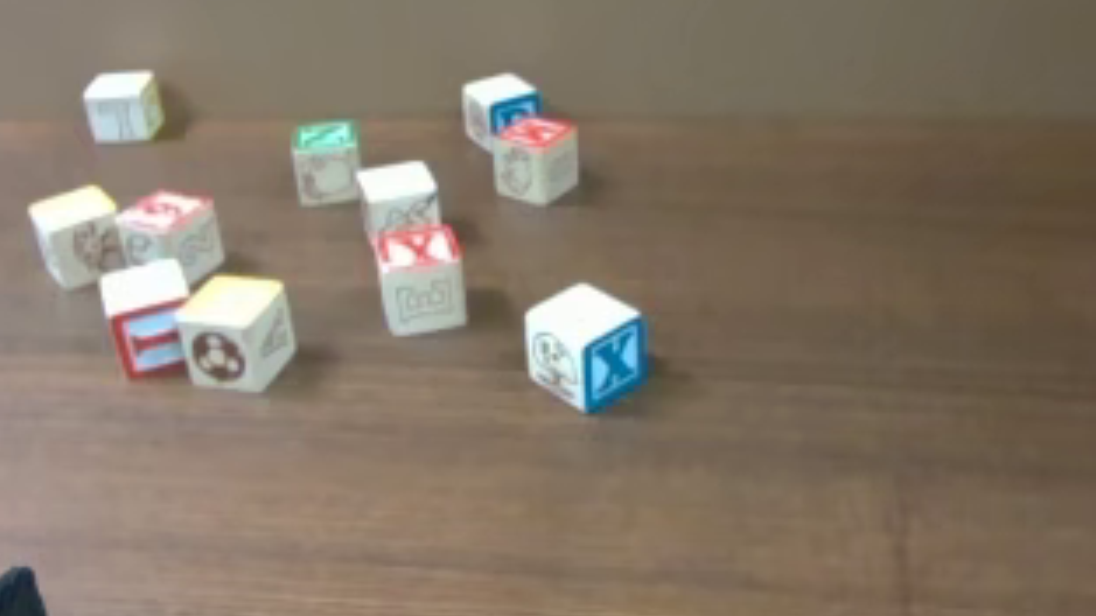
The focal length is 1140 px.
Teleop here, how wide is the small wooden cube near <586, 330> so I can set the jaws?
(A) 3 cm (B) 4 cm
B
